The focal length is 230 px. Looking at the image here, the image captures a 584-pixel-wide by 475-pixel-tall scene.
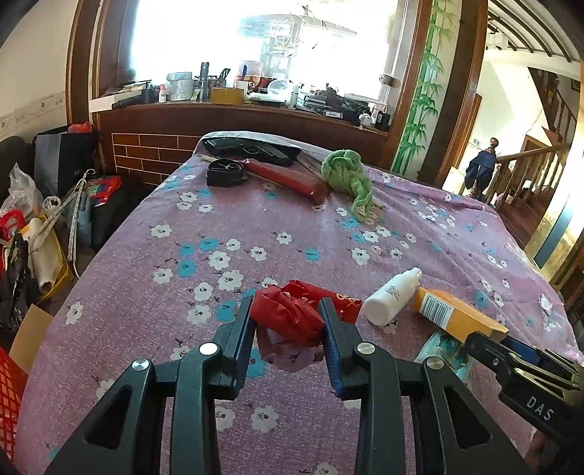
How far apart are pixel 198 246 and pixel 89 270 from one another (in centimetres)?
13.0

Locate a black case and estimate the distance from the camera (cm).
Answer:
[227,172], 34.5 cm

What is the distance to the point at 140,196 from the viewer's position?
769 mm

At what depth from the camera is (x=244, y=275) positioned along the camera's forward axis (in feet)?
0.714

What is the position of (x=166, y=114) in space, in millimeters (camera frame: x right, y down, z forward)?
(-428, -426, 633)

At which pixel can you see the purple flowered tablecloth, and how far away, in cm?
(251, 227), 28.1 cm

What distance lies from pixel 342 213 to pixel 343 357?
0.299 metres

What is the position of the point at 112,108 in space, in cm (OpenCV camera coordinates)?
(-65.7, -48.3, 56.0)

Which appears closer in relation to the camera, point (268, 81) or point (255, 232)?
point (255, 232)

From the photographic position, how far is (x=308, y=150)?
464mm

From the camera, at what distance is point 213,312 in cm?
17.8

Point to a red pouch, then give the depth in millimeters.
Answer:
[289,178], 361 millimeters

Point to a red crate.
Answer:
[2,386]

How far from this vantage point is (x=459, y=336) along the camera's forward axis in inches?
5.68

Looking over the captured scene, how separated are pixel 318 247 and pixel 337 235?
0.040 m

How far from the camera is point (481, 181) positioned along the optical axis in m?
2.066

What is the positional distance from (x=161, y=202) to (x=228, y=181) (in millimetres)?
112

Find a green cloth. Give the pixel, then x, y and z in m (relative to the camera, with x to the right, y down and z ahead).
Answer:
(346, 174), at (0.093, -0.109, 0.384)

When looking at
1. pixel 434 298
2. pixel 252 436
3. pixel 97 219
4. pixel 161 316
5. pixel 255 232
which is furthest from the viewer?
pixel 97 219

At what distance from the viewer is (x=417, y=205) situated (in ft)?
1.480

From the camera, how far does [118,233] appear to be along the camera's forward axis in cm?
22.2

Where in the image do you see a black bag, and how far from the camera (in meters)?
[251,148], 0.439 meters

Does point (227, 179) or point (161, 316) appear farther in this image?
point (227, 179)
